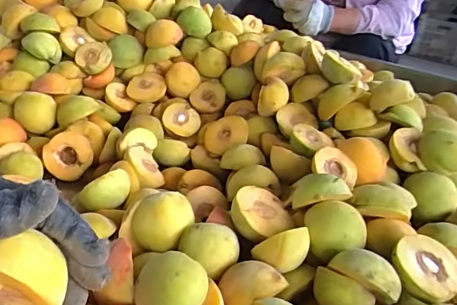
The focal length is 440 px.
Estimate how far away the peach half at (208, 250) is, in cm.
40.6
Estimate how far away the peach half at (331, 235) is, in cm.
42.9
